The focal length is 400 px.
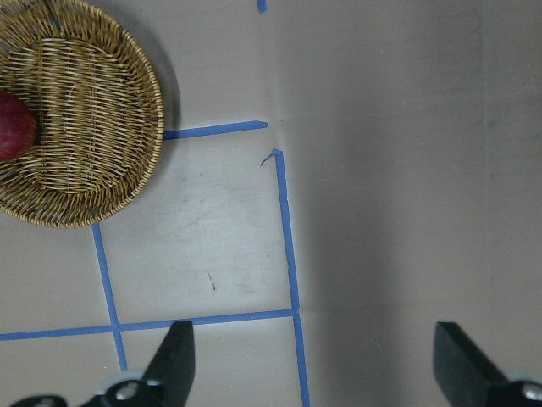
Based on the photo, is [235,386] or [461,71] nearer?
[461,71]

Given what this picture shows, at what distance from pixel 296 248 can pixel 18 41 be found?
1.277 ft

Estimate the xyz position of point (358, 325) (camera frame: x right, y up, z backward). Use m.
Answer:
(0.101, -0.154, -0.499)

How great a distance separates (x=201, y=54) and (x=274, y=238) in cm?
22.7

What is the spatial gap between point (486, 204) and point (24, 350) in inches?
24.24

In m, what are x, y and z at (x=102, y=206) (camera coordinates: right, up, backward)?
(-0.201, -0.004, -0.452)

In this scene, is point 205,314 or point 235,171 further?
point 205,314

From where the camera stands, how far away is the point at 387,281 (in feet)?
1.593

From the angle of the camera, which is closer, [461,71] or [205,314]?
[461,71]

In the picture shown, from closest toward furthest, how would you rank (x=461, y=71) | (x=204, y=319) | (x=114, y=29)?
(x=114, y=29)
(x=461, y=71)
(x=204, y=319)

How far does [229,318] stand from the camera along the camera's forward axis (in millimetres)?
504

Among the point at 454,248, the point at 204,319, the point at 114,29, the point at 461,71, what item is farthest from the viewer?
the point at 204,319

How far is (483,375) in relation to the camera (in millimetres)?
103

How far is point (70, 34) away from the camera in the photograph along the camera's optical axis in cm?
43.3

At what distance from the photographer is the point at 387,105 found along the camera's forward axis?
443 mm

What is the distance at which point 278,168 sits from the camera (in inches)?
18.20

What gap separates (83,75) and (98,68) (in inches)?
0.76

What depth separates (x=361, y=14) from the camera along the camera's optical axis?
423 millimetres

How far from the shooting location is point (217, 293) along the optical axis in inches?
19.54

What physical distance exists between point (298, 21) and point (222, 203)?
22.1cm

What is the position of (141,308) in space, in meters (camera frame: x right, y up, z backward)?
(-0.175, -0.134, -0.504)

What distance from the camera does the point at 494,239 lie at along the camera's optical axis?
0.470 metres

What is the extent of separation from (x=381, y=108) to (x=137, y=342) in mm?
422
